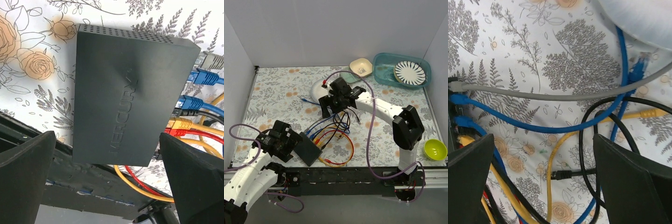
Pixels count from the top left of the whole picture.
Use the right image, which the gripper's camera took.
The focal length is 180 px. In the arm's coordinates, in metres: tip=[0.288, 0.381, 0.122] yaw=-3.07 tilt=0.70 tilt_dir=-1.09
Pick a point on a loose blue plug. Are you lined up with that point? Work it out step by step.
Loose blue plug: at (638, 70)
Where the gripper would land, going straight down: (569, 110)
Offset right in the image ≈ 0.075 m
Offset up in the image ≈ 0.053 m
Image right, in the arm's axes = (cos(yaw), sin(yaw)) = (cos(-3.07), sin(-3.07)) = (-0.997, -0.072)
Image up, in the arm's axes = (-sin(yaw), cos(yaw)) = (0.072, -0.997)
Move = offset right · image right + offset up · image up = 0.075 · (-0.997, -0.072) + 0.053 · (0.072, -0.997) = (-0.071, -0.058) m
Goal = tip + move = (0.288, 0.381) + (-0.071, -0.058) = (0.217, 0.323) m
Distance to move = √((-0.071)² + (-0.058)²) = 0.092 m
Lined up (within 0.02 m)? 0.092 ≥ 0.02, so no
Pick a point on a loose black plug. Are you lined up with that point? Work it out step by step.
Loose black plug: at (563, 175)
Where the gripper would land, going straight down: (569, 110)
Offset right in the image ≈ -0.005 m
Offset up in the image ≈ -0.096 m
Image right, in the arm's axes = (cos(yaw), sin(yaw)) = (cos(-3.07), sin(-3.07)) = (-0.997, -0.072)
Image up, in the arm's axes = (-sin(yaw), cos(yaw)) = (0.072, -0.997)
Move = offset right · image right + offset up · image up = -0.005 · (-0.997, -0.072) + (-0.096) · (0.072, -0.997) = (-0.002, 0.096) m
Goal = tip + move = (0.288, 0.381) + (-0.002, 0.096) = (0.286, 0.477) m
Distance to move = √((-0.002)² + 0.096²) = 0.096 m
Lined up (within 0.02 m)? 0.096 ≥ 0.02, so no
